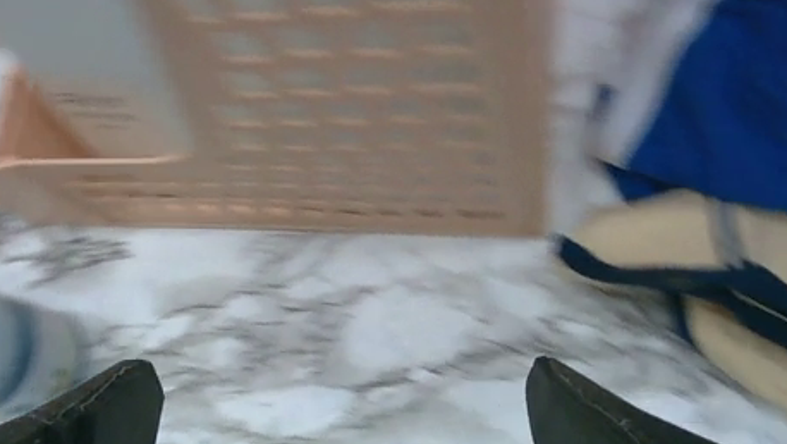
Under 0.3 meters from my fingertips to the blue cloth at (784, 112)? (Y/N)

Y.

